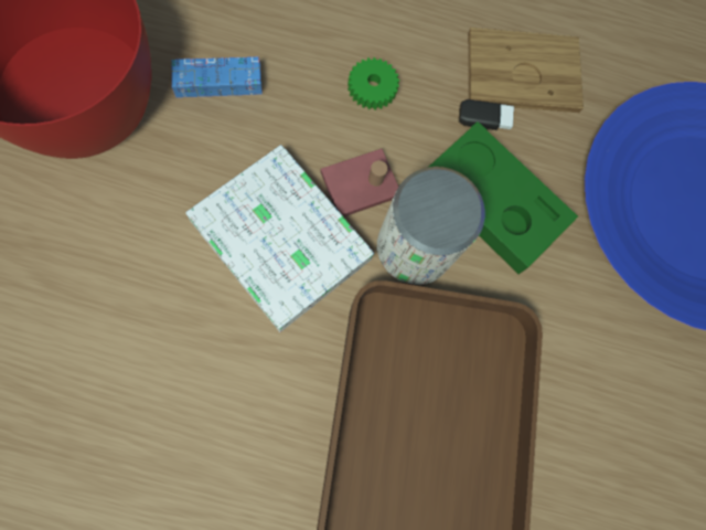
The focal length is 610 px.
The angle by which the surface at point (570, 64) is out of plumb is 90°.
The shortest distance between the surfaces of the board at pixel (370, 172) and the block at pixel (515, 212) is 3 cm.
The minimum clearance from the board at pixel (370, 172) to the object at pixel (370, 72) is 5 cm.
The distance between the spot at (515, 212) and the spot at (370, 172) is 15 cm.
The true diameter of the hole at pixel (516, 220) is 3 cm.
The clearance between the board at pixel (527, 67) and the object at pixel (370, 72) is 7 cm.
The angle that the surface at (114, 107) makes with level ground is 87°.
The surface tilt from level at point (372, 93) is 0°.
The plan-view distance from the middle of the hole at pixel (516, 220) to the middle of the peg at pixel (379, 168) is 14 cm.
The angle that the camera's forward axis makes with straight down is 15°.
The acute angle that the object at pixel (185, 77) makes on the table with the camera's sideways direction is 5°.
